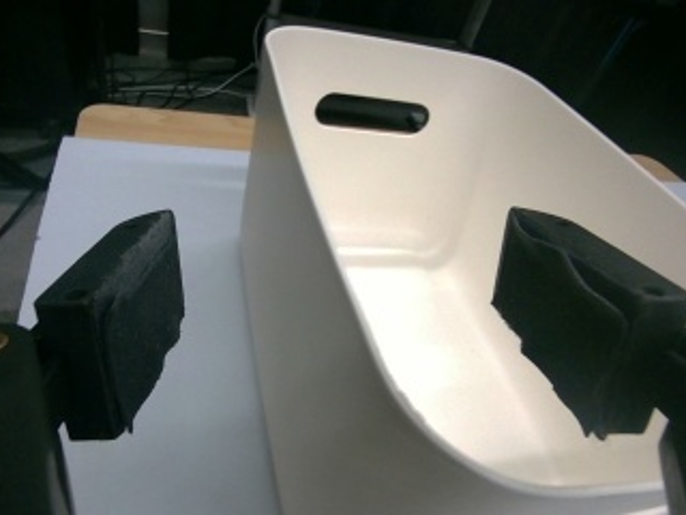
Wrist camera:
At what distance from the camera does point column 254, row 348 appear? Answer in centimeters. 27.9 centimeters.
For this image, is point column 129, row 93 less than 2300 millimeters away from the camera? Yes.
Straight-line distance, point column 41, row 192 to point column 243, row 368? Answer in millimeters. 1197 millimeters.
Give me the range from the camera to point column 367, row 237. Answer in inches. 14.7 inches.
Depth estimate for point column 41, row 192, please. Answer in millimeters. 1176 millimeters.
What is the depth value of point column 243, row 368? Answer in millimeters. 268 millimeters.
